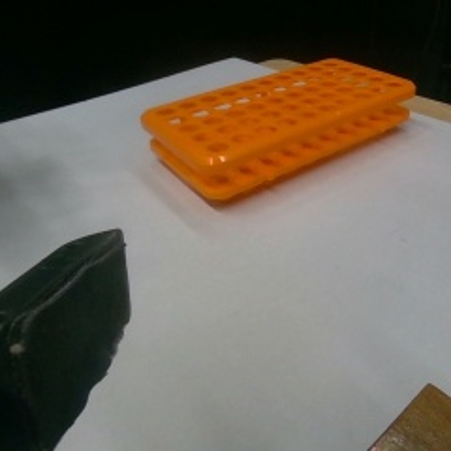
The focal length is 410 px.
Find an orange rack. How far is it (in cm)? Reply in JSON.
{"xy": [241, 134], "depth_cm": 32.5}
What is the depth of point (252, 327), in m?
0.232
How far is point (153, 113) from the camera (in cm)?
35.9
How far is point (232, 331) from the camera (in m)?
0.231
